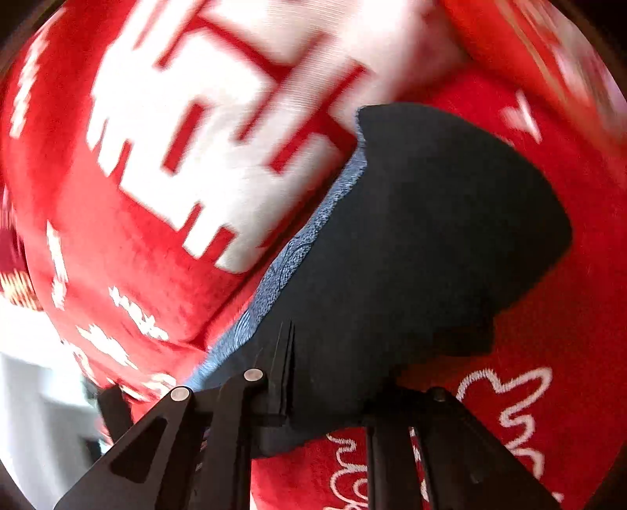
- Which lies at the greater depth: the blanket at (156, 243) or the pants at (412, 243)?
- The blanket
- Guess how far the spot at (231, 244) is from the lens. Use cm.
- 27.5 cm
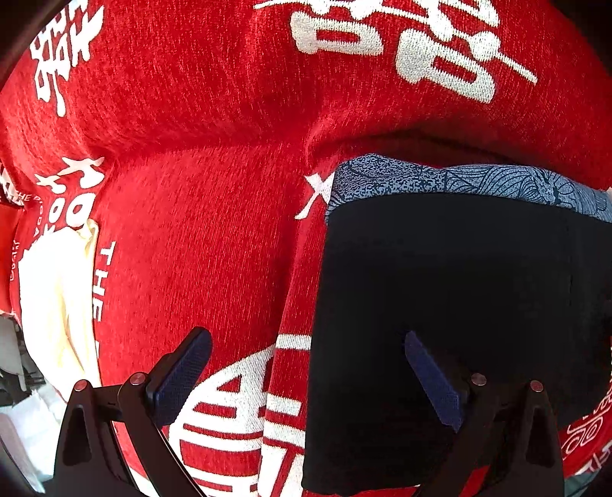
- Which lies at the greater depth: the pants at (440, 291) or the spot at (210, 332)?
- The spot at (210, 332)
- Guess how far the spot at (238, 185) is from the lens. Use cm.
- 22.2 cm
